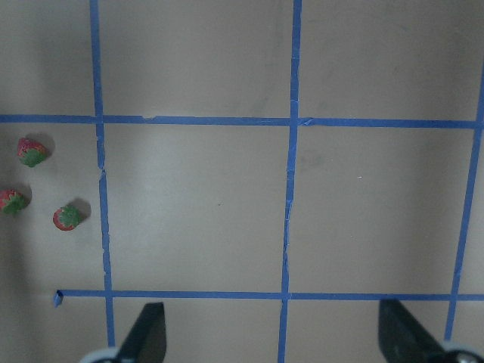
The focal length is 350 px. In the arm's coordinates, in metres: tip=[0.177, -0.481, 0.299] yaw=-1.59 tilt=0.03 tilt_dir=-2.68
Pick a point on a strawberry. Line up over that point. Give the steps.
Strawberry: at (31, 151)
Where the gripper would land: (251, 197)
Offset right in the picture ≈ -0.264 m
Offset up in the picture ≈ 0.067 m
Picture right, in the arm's axes = (cos(yaw), sin(yaw)) = (cos(-1.59), sin(-1.59)) = (-0.019, -1.000)
Picture up, in the arm's axes = (-sin(yaw), cos(yaw)) = (1.000, -0.019)
Move = offset right × picture right + offset up × picture up = -0.264 × (-0.019, -1.000) + 0.067 × (1.000, -0.019) = (0.072, 0.263) m
New position = tip + move = (0.177, -0.481) + (0.072, 0.263) = (0.249, -0.218) m
Distance to move = √(0.072² + 0.263²) = 0.273 m
Already lined up (within 0.02 m)? 0.273 ≥ 0.02, so no
